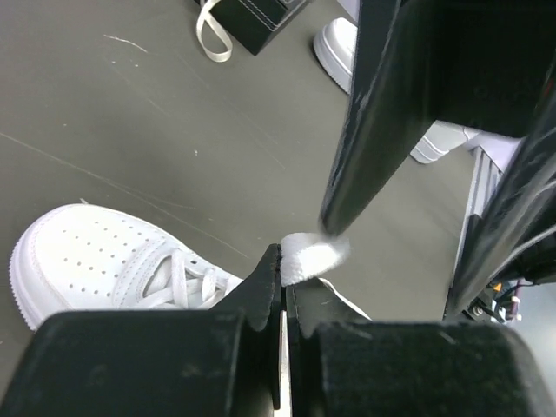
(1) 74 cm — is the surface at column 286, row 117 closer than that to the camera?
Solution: yep
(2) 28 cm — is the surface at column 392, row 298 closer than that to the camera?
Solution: nope
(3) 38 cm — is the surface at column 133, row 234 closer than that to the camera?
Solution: yep
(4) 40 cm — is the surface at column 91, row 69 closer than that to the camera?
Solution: yep
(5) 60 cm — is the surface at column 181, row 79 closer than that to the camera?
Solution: yep
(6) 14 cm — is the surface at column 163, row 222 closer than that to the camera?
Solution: nope
